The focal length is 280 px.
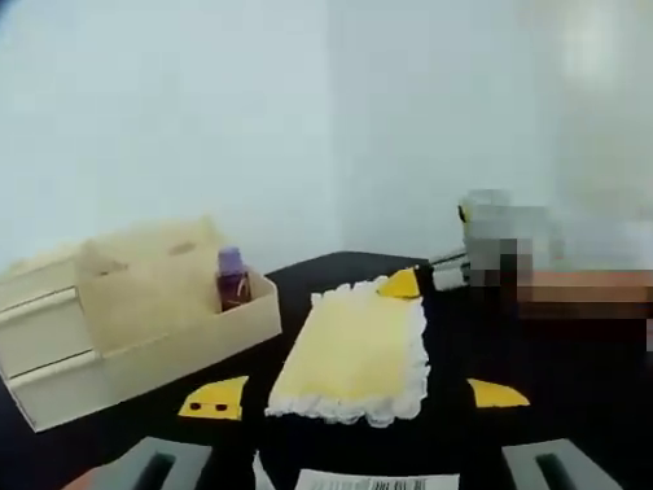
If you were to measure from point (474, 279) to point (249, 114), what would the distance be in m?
0.510

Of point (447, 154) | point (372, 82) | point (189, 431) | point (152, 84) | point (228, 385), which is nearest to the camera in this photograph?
point (189, 431)

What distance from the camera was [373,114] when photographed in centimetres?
59.5

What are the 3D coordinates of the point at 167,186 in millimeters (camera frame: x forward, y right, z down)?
(408, -273, -103)

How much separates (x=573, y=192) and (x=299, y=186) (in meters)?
0.582

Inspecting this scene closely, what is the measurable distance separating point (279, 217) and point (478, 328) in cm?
45.4

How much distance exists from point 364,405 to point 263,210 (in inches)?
18.20

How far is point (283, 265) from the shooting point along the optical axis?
2.013 ft

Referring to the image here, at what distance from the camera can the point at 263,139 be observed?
1.794ft

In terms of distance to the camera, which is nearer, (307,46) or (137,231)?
(137,231)

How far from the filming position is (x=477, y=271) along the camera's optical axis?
0.836 feet

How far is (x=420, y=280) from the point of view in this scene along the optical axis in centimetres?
28.5

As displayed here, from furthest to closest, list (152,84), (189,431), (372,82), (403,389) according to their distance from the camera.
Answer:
(372,82) → (152,84) → (403,389) → (189,431)

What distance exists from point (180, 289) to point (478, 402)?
1.153ft

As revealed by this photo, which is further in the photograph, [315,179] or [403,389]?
[315,179]

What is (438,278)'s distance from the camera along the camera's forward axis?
0.270 meters

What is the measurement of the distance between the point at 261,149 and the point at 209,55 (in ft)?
0.799

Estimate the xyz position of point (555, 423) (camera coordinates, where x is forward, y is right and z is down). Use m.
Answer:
(0.116, 0.167, 0.131)

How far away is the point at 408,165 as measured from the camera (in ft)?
1.865

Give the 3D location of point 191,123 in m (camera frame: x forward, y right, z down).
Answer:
(0.424, -0.250, -0.221)

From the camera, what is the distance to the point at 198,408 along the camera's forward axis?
2.89 inches

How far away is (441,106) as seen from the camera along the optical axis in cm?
48.5
